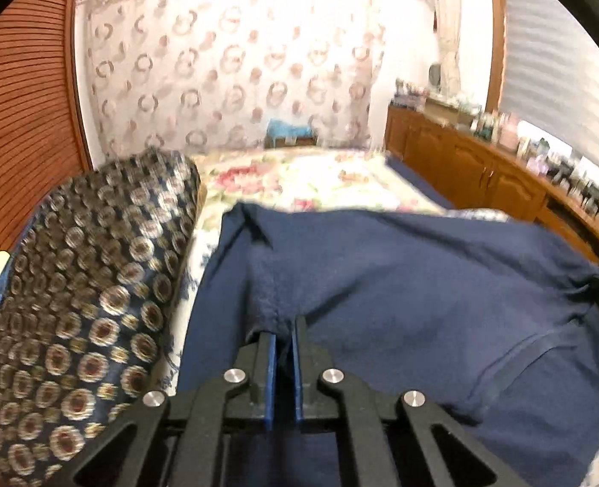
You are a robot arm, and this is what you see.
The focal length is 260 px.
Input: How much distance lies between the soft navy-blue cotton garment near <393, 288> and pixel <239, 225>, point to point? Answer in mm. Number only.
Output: 153
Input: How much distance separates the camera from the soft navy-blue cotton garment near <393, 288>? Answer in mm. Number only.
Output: 214
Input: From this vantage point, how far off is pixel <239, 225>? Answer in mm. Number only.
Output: 246
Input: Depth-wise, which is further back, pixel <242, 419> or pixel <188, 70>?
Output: pixel <188, 70>
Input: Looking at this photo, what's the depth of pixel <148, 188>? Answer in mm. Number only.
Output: 197
